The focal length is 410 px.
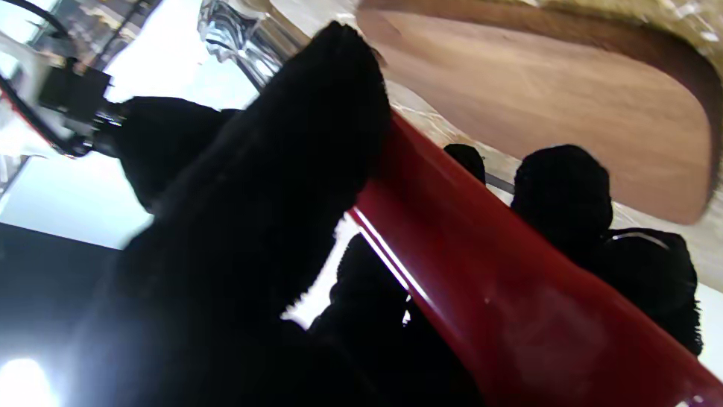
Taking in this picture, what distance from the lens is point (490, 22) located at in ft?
0.622

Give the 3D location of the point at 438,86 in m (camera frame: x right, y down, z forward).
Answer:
(0.063, -0.094, 0.320)

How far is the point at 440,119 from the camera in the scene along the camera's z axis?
0.473 metres

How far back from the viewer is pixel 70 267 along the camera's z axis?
3.135m

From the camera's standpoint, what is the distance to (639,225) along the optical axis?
402 millimetres

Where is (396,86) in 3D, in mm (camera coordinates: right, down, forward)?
(40, -132, 451)

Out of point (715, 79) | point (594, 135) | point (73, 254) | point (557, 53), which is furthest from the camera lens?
point (73, 254)

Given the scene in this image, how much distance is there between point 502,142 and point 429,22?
0.174m

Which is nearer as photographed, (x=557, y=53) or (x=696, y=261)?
(x=557, y=53)

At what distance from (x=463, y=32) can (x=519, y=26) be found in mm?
39

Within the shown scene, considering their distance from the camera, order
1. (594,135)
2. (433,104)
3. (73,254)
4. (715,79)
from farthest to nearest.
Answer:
(73,254) → (433,104) → (594,135) → (715,79)

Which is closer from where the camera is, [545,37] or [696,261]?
[545,37]

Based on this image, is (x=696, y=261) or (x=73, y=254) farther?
(x=73, y=254)

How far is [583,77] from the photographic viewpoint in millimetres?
180

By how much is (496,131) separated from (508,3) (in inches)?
6.68

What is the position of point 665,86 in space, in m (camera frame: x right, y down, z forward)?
(0.122, -0.047, 0.148)

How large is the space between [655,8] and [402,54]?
0.188 m

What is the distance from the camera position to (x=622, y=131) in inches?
8.09

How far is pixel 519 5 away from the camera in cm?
18.0

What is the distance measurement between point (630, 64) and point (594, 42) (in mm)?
17

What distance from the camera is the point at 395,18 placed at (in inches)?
9.74

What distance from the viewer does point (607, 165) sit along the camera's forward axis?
10.41 inches

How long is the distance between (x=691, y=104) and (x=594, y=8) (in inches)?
2.18
